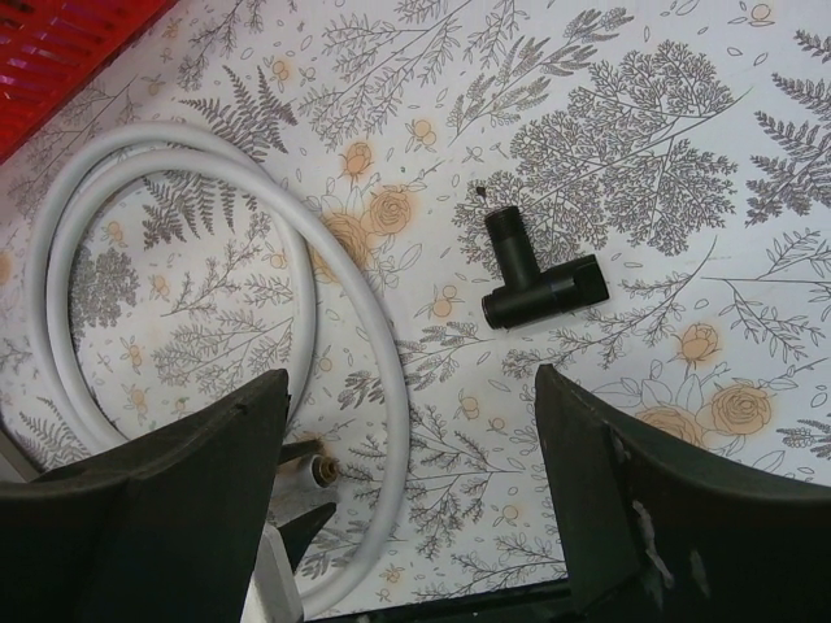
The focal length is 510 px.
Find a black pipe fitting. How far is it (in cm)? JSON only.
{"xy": [533, 295], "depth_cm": 26.4}
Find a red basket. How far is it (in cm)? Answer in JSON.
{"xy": [56, 42], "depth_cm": 33.1}
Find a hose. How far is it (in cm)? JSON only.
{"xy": [82, 188], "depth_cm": 39.5}
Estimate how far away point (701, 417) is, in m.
0.27
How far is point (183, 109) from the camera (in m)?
0.36
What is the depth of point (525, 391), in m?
0.29
